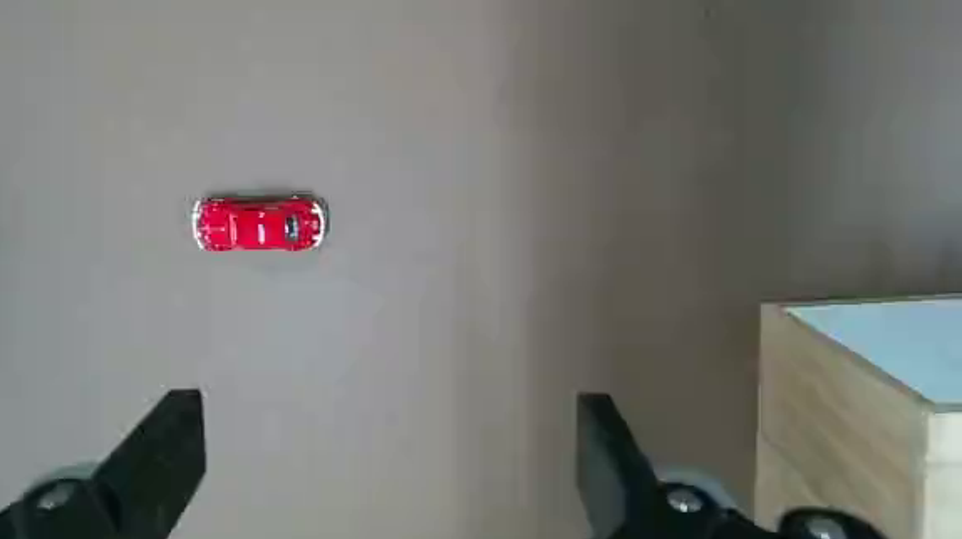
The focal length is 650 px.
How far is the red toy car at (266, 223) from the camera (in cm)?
57.6
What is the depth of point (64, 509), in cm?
9.5
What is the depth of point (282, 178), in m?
0.58
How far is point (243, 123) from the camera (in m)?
0.57
